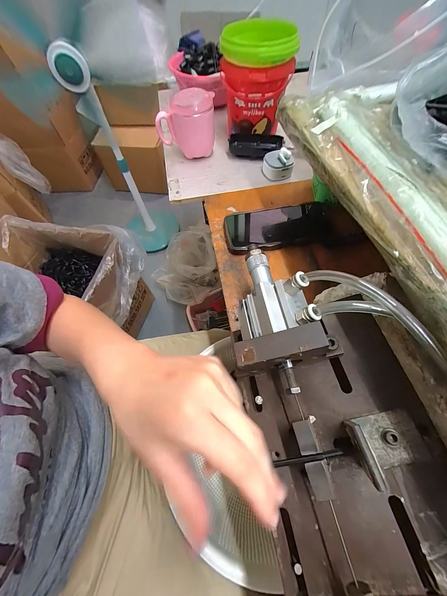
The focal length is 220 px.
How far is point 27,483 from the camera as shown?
17.5 cm

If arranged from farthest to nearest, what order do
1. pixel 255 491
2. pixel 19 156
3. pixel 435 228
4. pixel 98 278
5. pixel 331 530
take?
pixel 19 156 → pixel 98 278 → pixel 331 530 → pixel 435 228 → pixel 255 491

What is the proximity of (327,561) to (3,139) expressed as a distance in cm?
184.5

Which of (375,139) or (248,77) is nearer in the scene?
(375,139)

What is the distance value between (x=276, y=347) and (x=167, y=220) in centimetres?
131.7

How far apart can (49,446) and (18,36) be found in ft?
3.44

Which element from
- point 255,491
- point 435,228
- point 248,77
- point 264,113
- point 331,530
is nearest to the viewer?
point 255,491

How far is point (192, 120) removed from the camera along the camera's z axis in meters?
0.40

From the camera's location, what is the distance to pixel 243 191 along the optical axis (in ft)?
1.34

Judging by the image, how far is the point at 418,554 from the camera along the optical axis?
0.15 m

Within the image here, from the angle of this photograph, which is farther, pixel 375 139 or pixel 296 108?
pixel 296 108

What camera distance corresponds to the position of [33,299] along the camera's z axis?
22.1 centimetres

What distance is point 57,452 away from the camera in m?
0.24

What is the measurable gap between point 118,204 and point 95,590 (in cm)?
168.6

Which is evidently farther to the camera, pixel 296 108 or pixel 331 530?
pixel 296 108

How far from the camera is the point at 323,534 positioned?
0.554 ft

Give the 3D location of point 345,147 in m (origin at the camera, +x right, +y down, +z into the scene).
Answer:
(0.119, -0.147, 0.214)

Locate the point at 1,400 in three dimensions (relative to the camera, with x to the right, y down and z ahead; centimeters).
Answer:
(-18.6, 8.6, 18.3)

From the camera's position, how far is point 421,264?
0.489 feet

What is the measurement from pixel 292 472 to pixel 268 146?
0.54 m

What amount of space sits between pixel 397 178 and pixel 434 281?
0.09m

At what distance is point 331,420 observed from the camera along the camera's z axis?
19.5 centimetres

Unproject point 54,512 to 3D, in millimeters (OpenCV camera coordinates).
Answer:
(-166, 211, 215)
